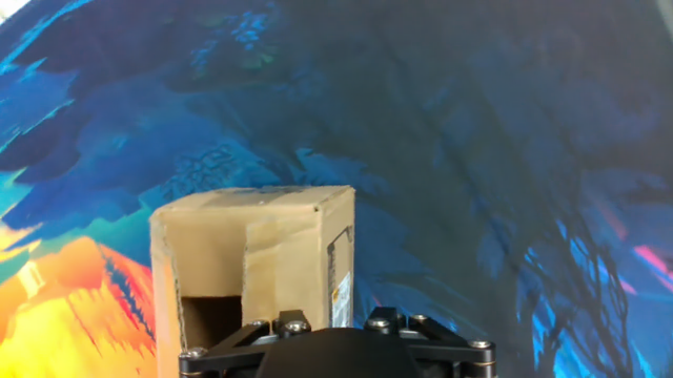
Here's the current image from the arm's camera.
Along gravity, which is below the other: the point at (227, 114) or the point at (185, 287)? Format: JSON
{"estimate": "point at (227, 114)"}
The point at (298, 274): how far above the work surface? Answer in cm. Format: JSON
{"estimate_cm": 15.8}
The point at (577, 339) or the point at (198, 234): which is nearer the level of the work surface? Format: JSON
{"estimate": "point at (577, 339)"}
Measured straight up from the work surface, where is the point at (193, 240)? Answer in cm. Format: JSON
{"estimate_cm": 15.1}
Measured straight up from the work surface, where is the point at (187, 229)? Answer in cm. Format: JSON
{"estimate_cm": 15.1}
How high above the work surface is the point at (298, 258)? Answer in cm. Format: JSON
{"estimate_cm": 15.6}
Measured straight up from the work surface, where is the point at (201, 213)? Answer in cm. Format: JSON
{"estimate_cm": 15.0}
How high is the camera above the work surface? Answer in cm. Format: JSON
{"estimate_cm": 42.2}
